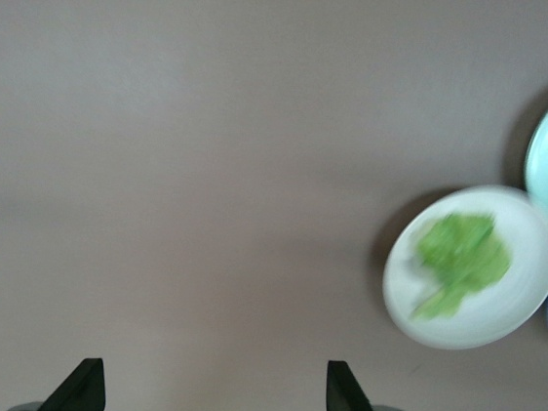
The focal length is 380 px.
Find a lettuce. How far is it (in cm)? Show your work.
Location: (462, 249)
Edge pixels: (423, 264), (507, 270)
Size in the image = √((507 − 423)² + (270 − 264)²) = 84 px
Real size ≈ 11.3 cm
Depth = focal length × real size / size in the image = 380 × 11.3 / 84 = 51.1 cm
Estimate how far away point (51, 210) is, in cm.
51.7
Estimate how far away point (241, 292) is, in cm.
54.7
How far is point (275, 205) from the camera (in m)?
0.506
